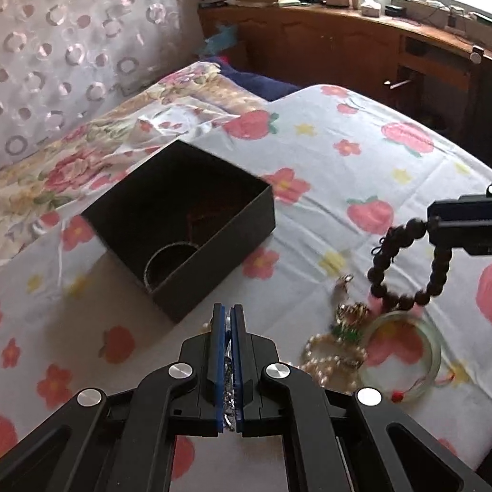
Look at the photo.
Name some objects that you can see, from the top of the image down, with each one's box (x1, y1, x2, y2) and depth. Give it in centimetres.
1. black open box: [83, 140, 275, 323]; 31.6 cm
2. silver bangle: [143, 241, 199, 293]; 26.4 cm

